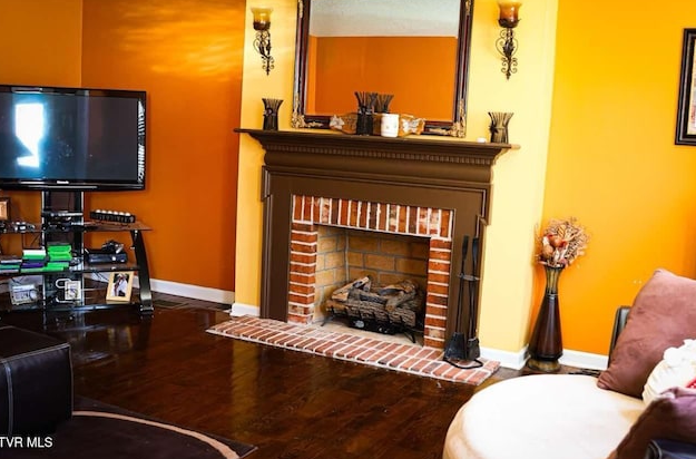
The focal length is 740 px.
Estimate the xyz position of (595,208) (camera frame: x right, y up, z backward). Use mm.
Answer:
(1388, 116, -4155)

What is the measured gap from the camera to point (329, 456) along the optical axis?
2.91 metres

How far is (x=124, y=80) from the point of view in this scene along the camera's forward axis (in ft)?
18.5

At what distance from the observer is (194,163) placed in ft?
17.8

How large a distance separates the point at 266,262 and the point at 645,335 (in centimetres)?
282

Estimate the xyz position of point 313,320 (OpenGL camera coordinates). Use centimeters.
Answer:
(-22, -59, -482)

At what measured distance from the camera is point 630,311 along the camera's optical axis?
2.64 meters

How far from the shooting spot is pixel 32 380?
2794 mm

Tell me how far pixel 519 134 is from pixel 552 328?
1095mm

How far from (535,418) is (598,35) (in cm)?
261

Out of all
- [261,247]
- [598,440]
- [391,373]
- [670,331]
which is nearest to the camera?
[598,440]

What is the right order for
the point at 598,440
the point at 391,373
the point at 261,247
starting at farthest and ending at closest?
the point at 261,247
the point at 391,373
the point at 598,440

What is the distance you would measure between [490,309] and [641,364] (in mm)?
1815

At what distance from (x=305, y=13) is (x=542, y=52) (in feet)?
4.89

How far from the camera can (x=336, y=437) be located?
10.2ft

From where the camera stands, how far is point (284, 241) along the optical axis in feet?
15.7

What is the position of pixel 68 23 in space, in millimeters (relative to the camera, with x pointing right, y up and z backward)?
(-2144, 1576, -5689)

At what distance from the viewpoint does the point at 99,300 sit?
5195 millimetres

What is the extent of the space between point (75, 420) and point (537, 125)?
272 centimetres

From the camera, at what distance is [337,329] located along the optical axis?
471cm

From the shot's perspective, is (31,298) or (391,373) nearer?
(391,373)

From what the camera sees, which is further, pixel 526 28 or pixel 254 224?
pixel 254 224

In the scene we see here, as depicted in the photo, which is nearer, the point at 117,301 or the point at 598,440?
the point at 598,440
